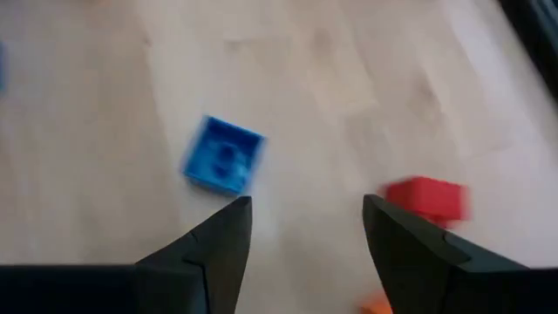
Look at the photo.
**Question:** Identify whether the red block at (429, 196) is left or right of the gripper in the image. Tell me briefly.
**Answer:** From what I can see, right.

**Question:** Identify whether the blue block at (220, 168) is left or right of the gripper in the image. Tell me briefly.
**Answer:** From what I can see, left.

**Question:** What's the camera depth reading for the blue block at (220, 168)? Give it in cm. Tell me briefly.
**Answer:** Depth: 13.8 cm.

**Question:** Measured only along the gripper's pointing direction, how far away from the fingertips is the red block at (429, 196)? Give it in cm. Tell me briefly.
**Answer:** 3.4 cm from the fingertips.

